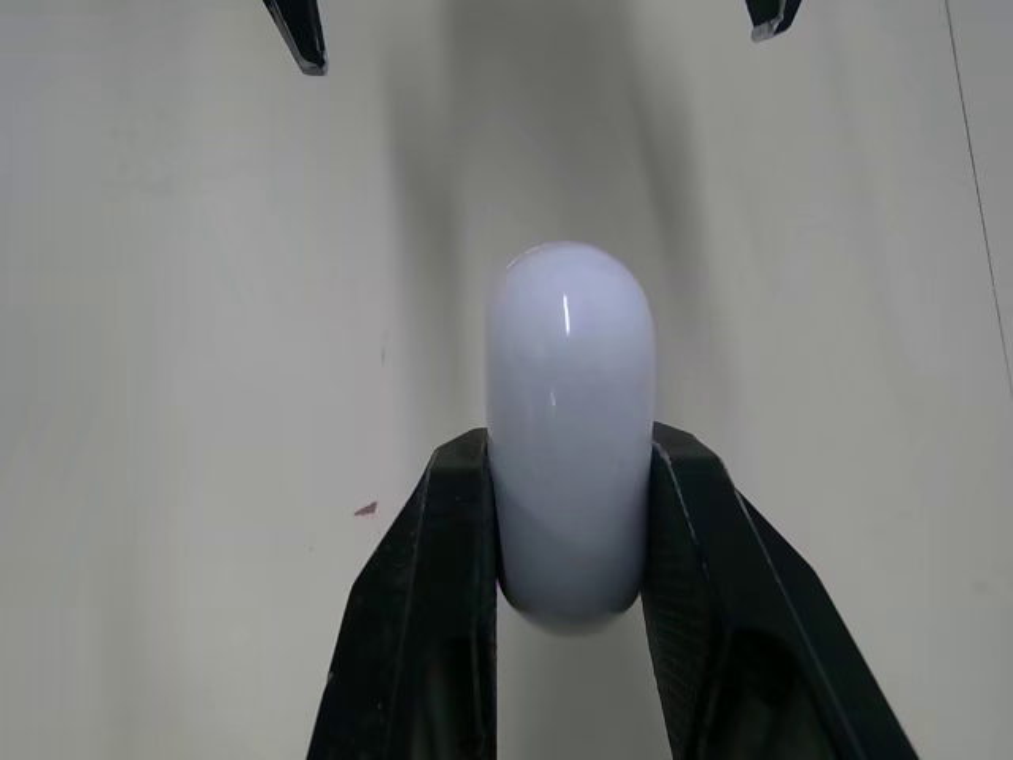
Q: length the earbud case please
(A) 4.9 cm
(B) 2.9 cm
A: (A)
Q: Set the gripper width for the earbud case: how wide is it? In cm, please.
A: 2.0 cm
